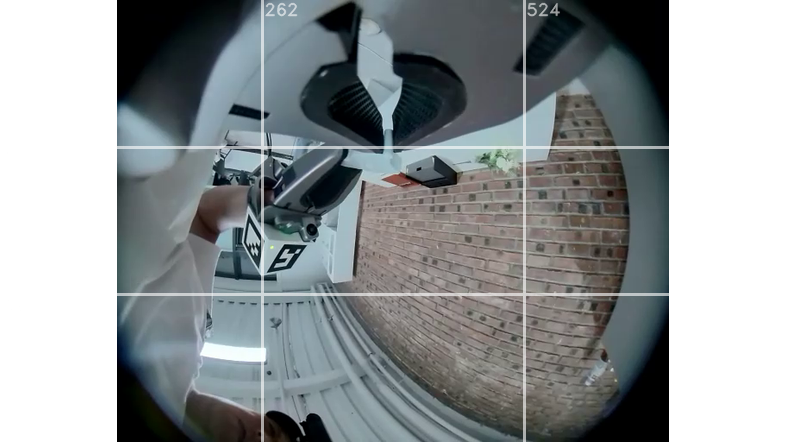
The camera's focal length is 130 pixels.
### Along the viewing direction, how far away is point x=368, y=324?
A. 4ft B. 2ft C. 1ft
A

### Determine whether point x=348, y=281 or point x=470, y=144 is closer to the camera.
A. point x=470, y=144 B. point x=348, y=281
A

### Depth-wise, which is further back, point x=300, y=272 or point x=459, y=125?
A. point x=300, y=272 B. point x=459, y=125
A

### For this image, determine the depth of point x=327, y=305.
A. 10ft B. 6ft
B

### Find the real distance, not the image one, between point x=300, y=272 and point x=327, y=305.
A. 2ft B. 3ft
B

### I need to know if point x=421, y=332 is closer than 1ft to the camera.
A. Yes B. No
B

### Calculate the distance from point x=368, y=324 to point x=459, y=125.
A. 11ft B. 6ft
B

